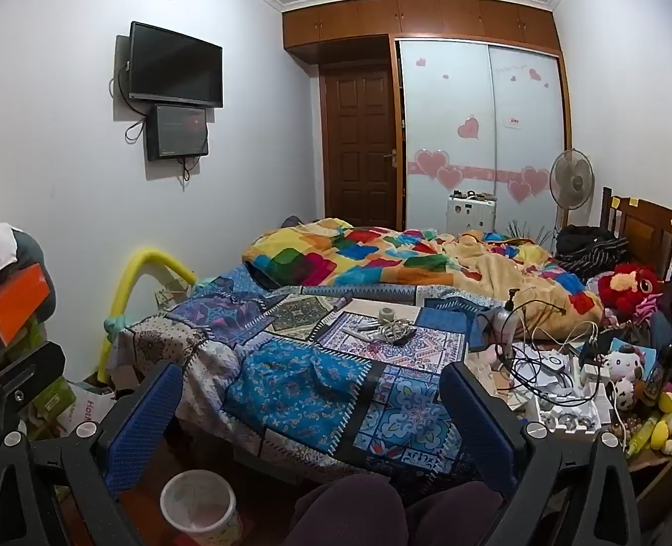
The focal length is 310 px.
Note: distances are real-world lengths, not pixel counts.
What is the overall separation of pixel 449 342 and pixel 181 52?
175.2 centimetres

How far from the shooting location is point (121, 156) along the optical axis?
1066 mm

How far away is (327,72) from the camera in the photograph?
279.8 cm

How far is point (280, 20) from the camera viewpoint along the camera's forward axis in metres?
2.101

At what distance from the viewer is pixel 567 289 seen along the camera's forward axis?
0.849m

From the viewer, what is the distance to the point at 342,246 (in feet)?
4.223

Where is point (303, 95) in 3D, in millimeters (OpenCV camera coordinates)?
(-299, -1824, 2758)

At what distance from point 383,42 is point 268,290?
2.426 m

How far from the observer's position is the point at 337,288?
1004 millimetres

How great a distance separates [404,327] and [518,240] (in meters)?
1.144

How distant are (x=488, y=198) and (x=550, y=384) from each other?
67.34 inches

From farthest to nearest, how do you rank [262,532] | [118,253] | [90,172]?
[118,253] → [90,172] → [262,532]

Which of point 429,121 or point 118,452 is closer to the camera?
point 118,452

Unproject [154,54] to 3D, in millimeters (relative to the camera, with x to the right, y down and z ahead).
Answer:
(-833, -1066, 991)

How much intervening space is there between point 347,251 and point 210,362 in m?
0.775

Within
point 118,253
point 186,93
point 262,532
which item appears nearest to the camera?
point 262,532

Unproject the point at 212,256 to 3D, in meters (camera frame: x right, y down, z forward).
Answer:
(-0.769, -0.108, 1.799)

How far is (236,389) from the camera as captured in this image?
1.861ft

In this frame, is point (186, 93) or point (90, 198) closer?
point (90, 198)

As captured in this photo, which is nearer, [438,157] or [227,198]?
[227,198]

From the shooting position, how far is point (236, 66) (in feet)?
5.621

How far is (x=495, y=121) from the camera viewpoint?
6.582 feet

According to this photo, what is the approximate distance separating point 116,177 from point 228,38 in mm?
1315
